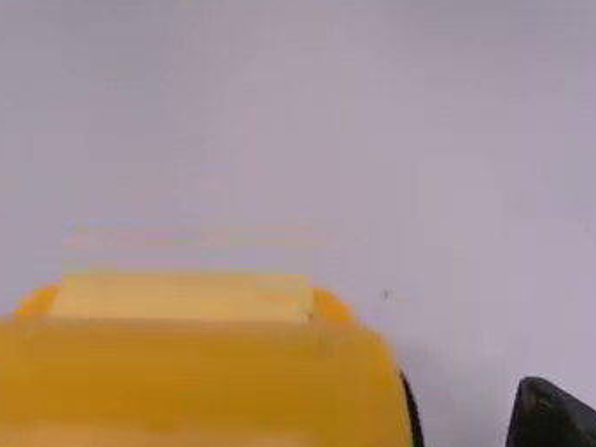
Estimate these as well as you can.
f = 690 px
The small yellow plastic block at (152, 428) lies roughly 0.035m from the fingertips.
